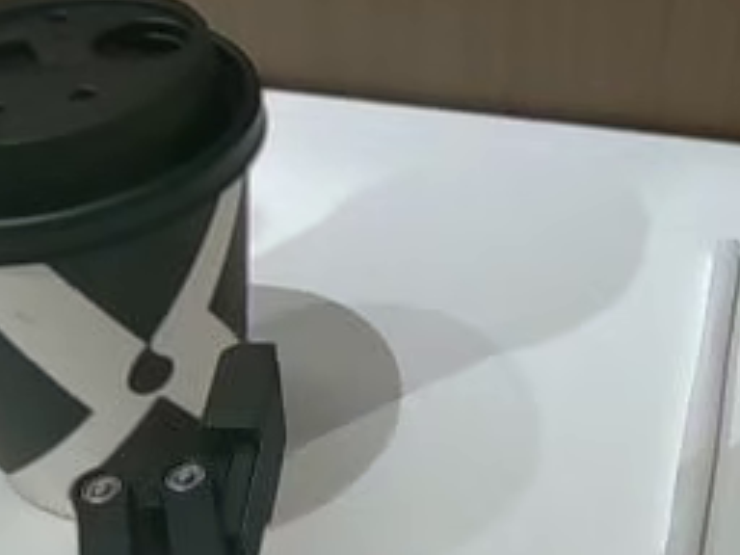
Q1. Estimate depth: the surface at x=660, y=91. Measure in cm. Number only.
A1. 39.0

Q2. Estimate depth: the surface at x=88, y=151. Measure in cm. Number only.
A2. 21.6

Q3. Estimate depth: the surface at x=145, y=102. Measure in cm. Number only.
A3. 22.0

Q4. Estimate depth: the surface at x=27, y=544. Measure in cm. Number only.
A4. 27.6

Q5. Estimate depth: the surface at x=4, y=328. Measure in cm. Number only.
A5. 22.9

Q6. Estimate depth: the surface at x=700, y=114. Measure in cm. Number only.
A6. 39.1

